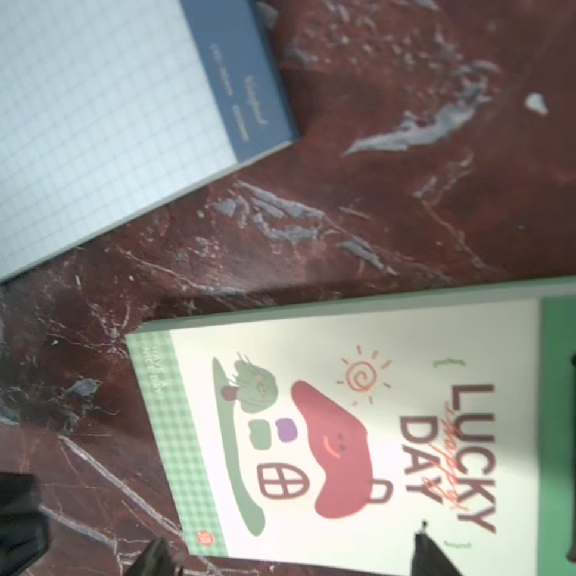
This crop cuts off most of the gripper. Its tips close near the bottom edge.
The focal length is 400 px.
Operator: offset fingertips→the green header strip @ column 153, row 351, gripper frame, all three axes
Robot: Roughly 4.8 cm to the left, 2.0 cm up and 5.7 cm forward.
